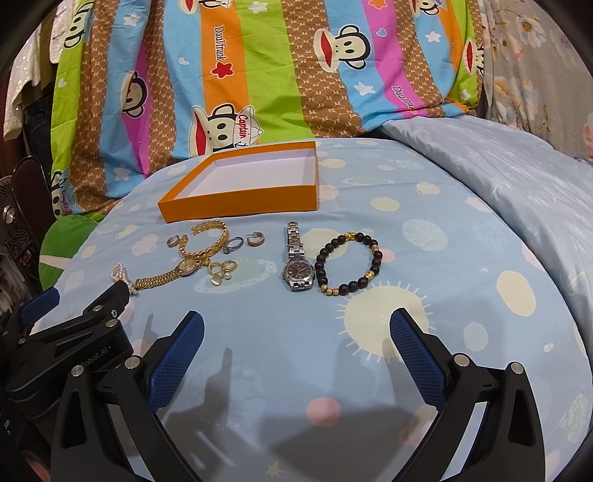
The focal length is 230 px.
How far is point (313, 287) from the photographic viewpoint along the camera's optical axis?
0.580ft

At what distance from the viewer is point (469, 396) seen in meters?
0.044

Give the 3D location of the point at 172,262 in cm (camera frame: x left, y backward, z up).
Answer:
(13.4, -21.9, -1.3)

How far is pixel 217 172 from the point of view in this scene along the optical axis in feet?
1.310

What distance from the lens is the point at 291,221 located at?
245 mm

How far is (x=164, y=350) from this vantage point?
71 millimetres

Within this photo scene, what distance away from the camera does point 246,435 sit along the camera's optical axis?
9.7cm

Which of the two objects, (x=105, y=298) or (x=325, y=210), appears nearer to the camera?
(x=105, y=298)

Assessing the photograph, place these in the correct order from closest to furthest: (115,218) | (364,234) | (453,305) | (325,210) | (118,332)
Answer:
(118,332)
(453,305)
(364,234)
(325,210)
(115,218)

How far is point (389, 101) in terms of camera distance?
0.549 meters

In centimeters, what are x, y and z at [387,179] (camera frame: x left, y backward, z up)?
(-13.1, -30.9, 10.3)

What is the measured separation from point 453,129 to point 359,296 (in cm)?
58.7

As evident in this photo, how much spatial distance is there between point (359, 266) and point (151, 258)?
22.5 centimetres

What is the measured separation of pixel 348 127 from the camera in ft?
1.749

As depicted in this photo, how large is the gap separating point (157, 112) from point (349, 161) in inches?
25.93

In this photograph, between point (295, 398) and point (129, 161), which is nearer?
point (295, 398)

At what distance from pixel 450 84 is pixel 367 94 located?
0.391m

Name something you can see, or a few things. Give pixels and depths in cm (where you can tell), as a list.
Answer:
- steel watch (298,260): 19.3 cm
- box (241,202): 25.2 cm
- bead bracelet (348,263)
